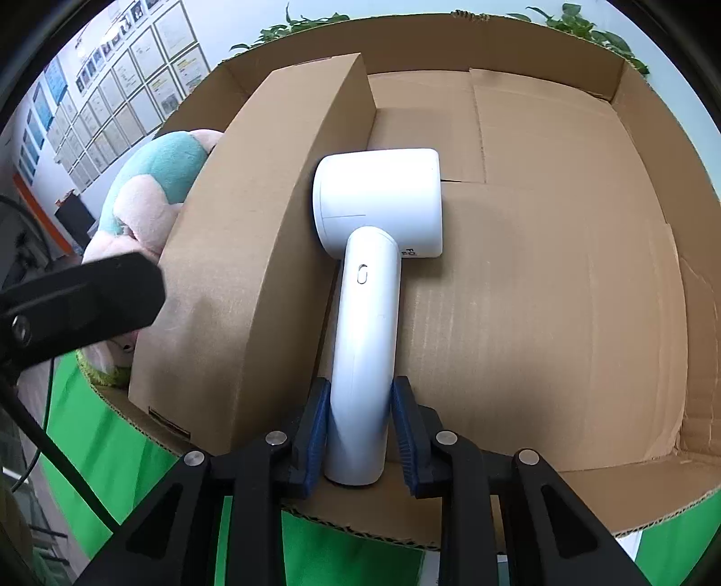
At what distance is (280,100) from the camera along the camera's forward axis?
0.140m

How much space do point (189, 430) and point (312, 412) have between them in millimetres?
55

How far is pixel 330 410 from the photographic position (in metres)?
0.110

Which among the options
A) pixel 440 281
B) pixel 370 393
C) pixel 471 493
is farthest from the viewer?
pixel 440 281

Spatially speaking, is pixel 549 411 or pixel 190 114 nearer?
pixel 549 411

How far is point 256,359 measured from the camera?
0.102 m

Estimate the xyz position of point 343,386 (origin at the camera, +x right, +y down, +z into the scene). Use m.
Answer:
(-0.009, 0.032, 0.110)

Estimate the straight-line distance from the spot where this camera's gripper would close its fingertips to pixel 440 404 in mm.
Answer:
40

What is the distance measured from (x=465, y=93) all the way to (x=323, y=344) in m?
0.253

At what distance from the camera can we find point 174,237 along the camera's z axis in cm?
11.9

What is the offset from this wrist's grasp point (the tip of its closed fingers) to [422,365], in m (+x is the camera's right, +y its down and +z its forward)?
(0.029, -0.006, 0.011)

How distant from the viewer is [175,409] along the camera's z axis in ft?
0.305

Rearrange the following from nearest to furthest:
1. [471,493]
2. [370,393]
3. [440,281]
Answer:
[471,493]
[370,393]
[440,281]

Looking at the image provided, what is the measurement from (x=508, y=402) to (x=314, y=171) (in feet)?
0.507

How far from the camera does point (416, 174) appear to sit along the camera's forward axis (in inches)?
4.29

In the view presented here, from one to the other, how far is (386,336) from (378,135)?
17.0 centimetres

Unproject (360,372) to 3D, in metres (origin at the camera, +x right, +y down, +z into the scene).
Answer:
(-0.002, 0.026, 0.110)

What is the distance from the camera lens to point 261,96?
0.485 feet

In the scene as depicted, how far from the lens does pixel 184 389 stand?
0.310 feet

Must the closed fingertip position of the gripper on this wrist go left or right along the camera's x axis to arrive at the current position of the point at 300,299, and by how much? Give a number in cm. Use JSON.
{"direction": "left", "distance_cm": 3.1}

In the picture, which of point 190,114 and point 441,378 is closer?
point 441,378

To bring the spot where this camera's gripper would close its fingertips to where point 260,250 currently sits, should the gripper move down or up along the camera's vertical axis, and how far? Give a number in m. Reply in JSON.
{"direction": "up", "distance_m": 0.060}

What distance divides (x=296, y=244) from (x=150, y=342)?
8.7 centimetres

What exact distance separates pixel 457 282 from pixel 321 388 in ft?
0.302

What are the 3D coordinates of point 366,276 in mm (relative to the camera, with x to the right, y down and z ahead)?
(1, -13, 118)

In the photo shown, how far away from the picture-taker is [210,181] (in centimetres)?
12.6
